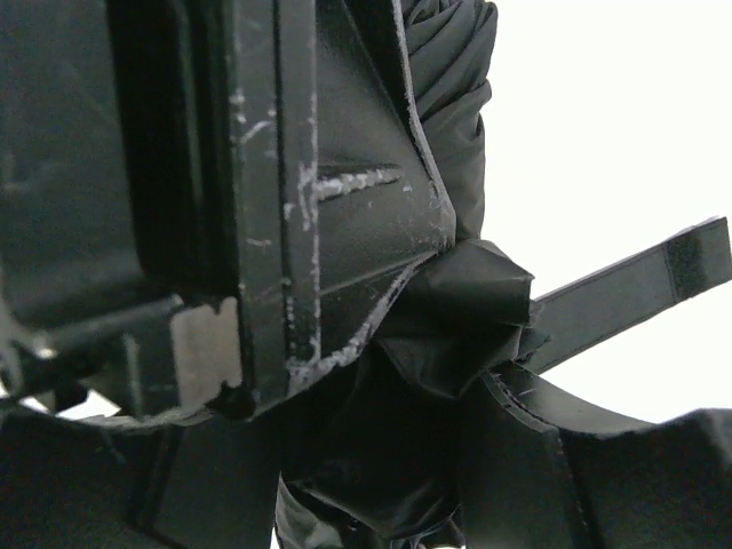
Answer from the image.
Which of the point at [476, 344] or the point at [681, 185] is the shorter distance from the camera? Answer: point at [476, 344]
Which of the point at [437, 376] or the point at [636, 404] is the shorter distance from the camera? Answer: point at [437, 376]
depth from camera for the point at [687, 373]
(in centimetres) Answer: 23.3
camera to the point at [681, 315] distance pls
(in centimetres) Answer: 23.0
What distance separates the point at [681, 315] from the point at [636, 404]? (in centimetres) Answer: 5.3
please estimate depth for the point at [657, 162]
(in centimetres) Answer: 21.4
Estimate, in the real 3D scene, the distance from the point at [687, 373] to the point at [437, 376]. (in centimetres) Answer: 20.7
